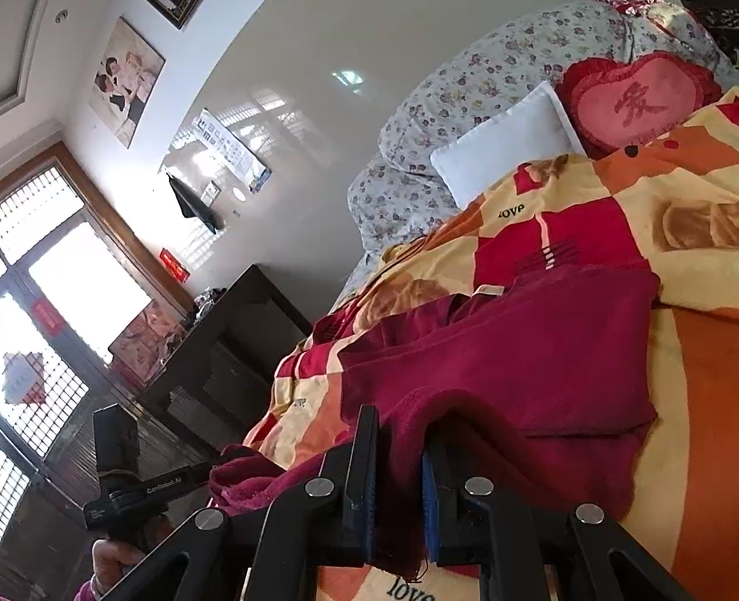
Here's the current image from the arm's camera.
Of the dark desk seen at (235, 354) and the spot at pixel (474, 519), the camera is closer to the spot at pixel (474, 519).
Depth-wise, the spot at pixel (463, 188) exceeds the spot at pixel (113, 540) by 702 millimetres.
The spot at pixel (496, 319) has a depth from the camera of 352 millimetres.
In this image, the depth of the spot at pixel (310, 493) is roughly 73 millimetres.
